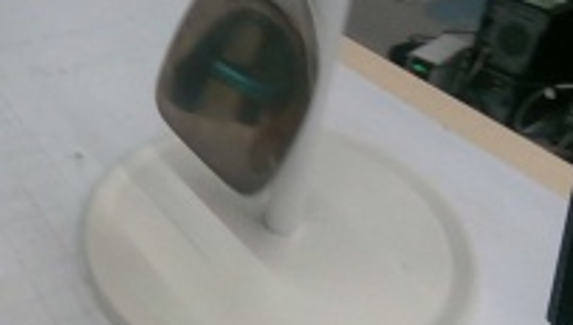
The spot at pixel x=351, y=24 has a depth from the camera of 236.5cm.
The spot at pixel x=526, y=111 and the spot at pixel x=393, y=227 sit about 150.3cm from each other.
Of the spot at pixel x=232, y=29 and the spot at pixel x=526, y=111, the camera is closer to the spot at pixel x=232, y=29.
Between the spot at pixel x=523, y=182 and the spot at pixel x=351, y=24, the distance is 201.4cm.
